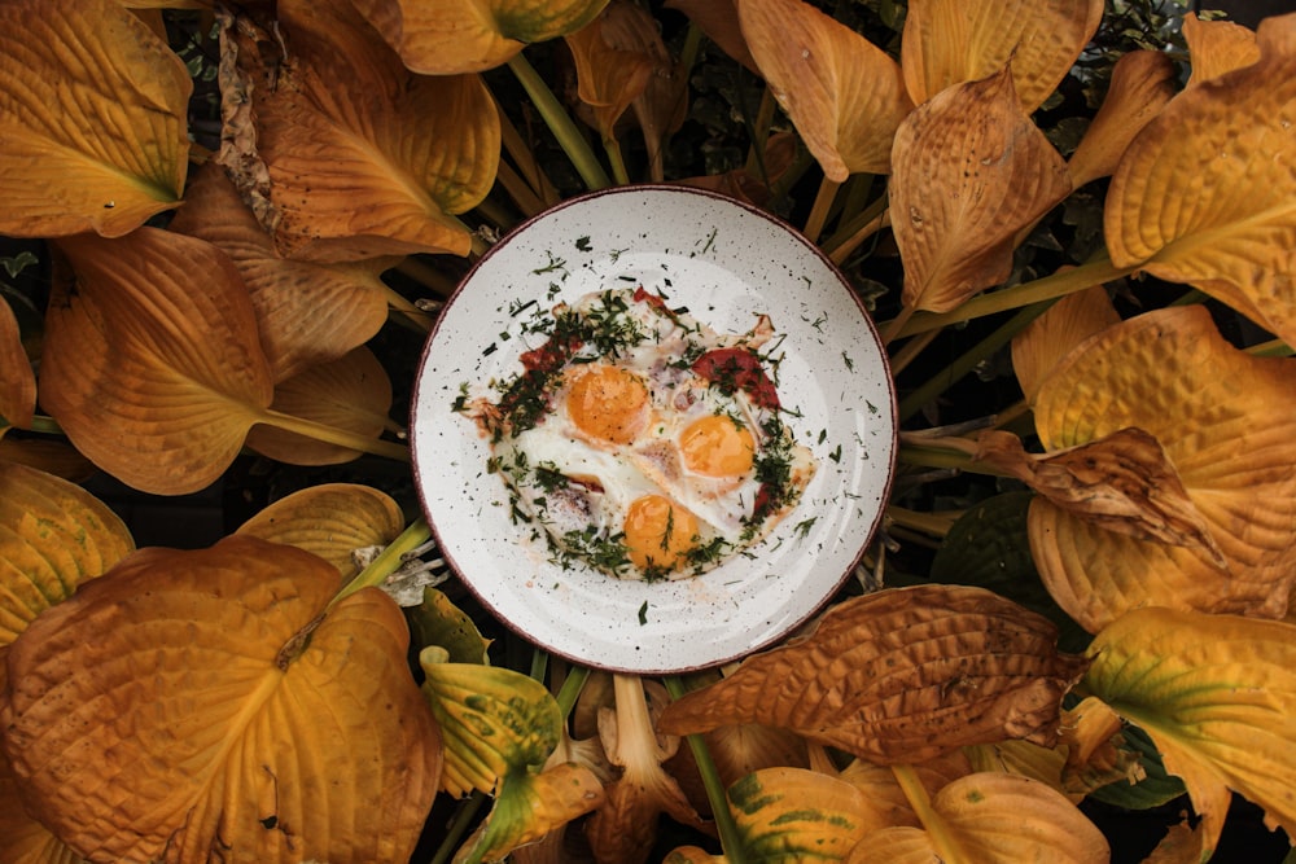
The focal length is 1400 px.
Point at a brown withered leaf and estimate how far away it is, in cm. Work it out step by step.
Position in the image: (900, 679)
Edge pixels: (662, 714), (1078, 659)
Size in the image = √((1078 - 662)² + (714 - 659)²) = 420 px
Physical size ≈ 20.5 cm
Distance = focal length × physical size / size in the image = 1400 × 20.5 / 420 = 68.3 cm
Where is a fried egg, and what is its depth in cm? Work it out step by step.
Position in the image: (646, 439)
Edge pixels: (498, 385), (798, 494)
Size in the image = √((798 - 498)² + (494 - 385)²) = 319 px
Physical size ≈ 18.5 cm
Distance = focal length × physical size / size in the image = 1400 × 18.5 / 319 = 81.2 cm
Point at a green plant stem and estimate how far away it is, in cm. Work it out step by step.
Position in the image: (1018, 297)
Edge pixels: (880, 328), (1137, 268)
Size in the image = √((1137 - 880)² + (328 - 268)²) = 264 px
Physical size ≈ 14.1 cm
Distance = focal length × physical size / size in the image = 1400 × 14.1 / 264 = 74.8 cm
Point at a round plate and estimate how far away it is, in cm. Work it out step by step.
Position in the image: (726, 298)
Edge pixels: (617, 667), (703, 193)
Size in the image = √((703 - 617)² + (667 - 193)²) = 482 px
Physical size ≈ 27.6 cm
Distance = focal length × physical size / size in the image = 1400 × 27.6 / 482 = 80.2 cm
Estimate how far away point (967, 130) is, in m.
0.692
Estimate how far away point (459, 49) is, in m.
0.677
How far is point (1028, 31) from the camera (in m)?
0.724
